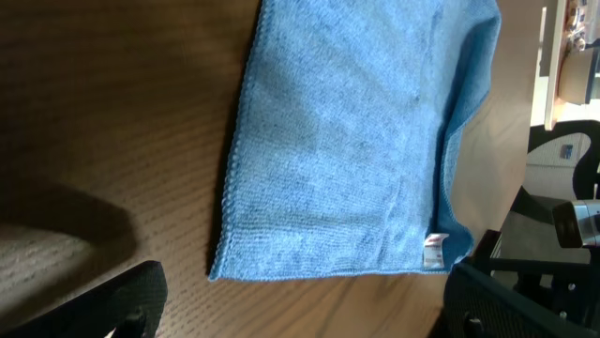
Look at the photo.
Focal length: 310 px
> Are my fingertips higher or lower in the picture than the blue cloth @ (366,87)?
Lower
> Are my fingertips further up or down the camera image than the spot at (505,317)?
Up
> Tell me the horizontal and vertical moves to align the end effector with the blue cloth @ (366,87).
39mm to the right and 35mm up
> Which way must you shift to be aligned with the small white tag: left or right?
Right
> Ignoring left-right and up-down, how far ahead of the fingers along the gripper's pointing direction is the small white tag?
~159mm
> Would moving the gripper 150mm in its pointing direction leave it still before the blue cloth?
No
